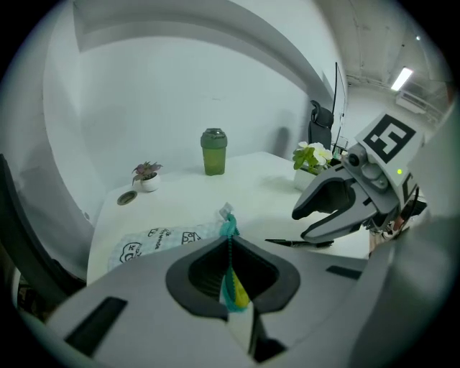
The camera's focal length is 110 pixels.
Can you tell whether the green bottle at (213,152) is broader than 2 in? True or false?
True.

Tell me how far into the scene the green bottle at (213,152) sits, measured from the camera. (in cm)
Roughly 32.7 cm.

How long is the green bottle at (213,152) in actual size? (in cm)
Roughly 15.4 cm.

